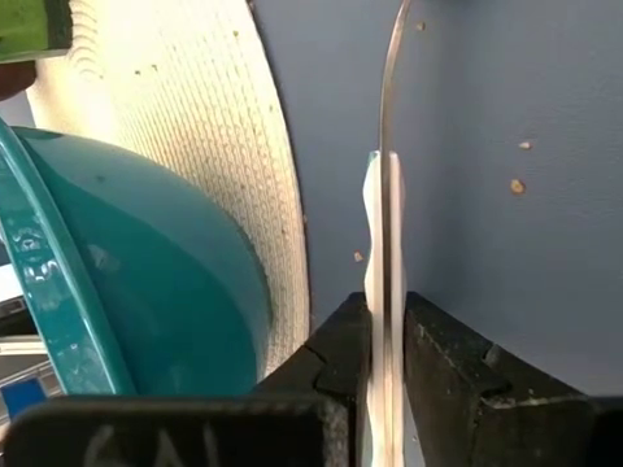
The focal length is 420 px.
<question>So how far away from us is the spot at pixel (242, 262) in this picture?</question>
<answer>13.2 centimetres</answer>
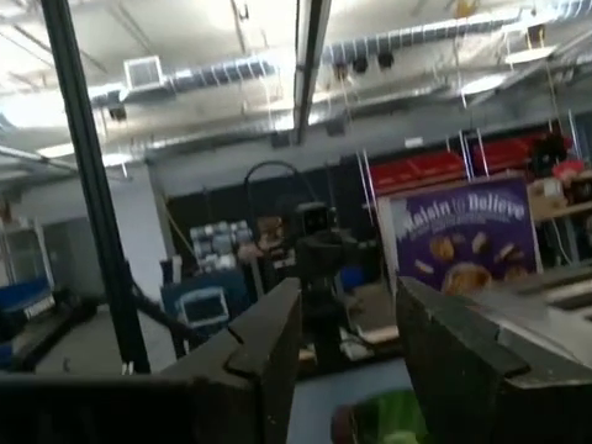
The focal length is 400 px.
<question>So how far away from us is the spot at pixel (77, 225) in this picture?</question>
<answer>452.3 centimetres</answer>
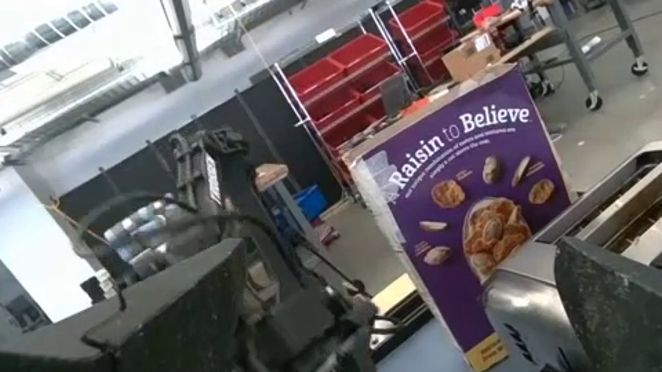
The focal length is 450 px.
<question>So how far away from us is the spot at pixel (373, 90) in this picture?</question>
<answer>420.2 centimetres</answer>
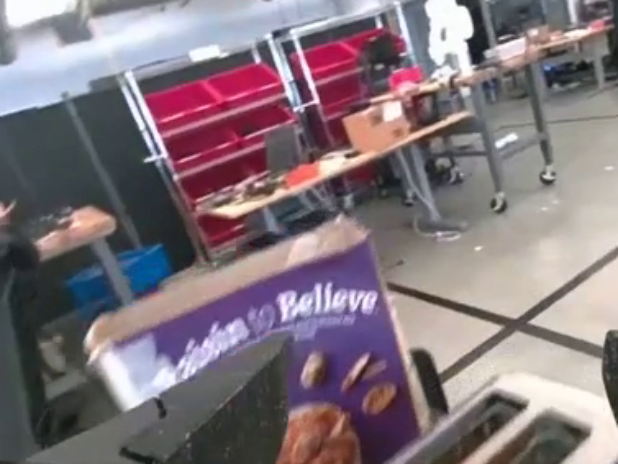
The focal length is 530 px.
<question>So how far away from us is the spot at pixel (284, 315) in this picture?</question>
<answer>37.6 centimetres</answer>
